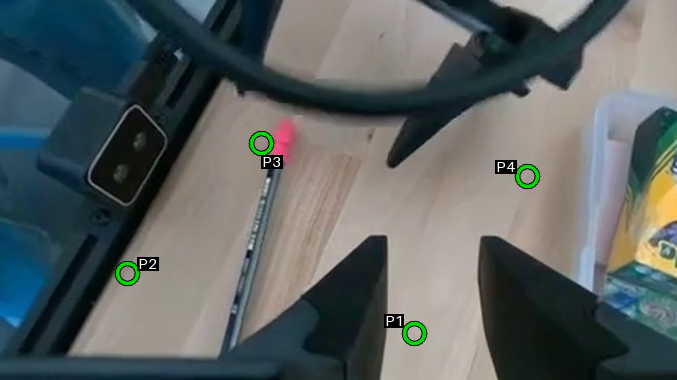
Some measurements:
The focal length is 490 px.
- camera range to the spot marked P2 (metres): 0.271
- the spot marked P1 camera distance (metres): 0.259
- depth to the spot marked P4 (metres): 0.284
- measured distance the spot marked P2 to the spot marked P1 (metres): 0.155
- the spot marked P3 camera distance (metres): 0.291
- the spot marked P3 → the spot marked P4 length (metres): 0.159
